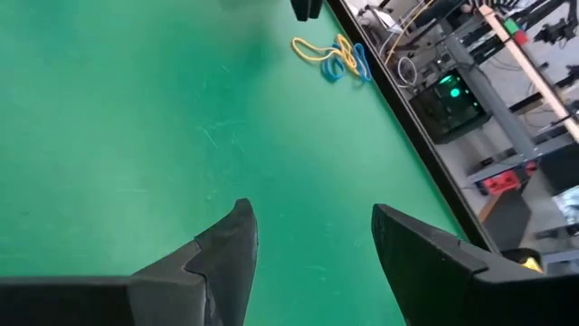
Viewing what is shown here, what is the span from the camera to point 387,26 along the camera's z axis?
2752 millimetres

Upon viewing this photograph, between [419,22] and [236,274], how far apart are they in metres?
3.33

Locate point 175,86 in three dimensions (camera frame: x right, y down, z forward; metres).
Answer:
(-0.094, -0.061, 0.231)

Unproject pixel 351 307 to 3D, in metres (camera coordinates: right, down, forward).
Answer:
(0.046, 0.114, 0.232)

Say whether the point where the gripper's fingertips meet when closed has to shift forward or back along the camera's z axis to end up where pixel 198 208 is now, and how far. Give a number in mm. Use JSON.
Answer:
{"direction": "forward", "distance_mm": 87}

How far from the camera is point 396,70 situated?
2747mm

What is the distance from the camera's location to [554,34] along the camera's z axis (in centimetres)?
240.8

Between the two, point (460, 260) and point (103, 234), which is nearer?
point (460, 260)

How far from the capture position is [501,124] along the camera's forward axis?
7.605ft

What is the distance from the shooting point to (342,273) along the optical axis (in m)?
0.24

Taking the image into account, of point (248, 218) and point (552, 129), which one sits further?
point (552, 129)

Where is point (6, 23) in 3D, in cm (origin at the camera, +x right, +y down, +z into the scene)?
(-17.6, -8.6, 17.9)

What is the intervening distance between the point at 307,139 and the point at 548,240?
146.44 inches

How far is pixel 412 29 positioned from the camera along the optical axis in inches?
113.73

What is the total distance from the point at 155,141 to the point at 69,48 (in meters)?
0.08

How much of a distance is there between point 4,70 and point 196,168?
0.394ft

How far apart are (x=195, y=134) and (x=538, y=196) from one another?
4218 mm

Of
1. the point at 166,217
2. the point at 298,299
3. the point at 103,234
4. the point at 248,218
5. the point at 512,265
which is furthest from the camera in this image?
the point at 298,299

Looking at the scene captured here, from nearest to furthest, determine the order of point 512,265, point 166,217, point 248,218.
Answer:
point 512,265 < point 248,218 < point 166,217

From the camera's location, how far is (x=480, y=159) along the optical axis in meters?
3.02

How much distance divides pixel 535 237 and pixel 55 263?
384.0 cm

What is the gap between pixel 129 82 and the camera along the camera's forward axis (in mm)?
209

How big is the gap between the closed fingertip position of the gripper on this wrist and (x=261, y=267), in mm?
113

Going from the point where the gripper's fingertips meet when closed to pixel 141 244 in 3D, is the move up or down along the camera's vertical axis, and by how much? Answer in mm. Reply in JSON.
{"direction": "down", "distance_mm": 27}

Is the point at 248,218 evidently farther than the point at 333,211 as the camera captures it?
No

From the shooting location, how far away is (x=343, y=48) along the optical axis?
42.2cm

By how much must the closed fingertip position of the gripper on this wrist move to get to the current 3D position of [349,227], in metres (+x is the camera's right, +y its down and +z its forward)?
(0.042, 0.041, 0.163)
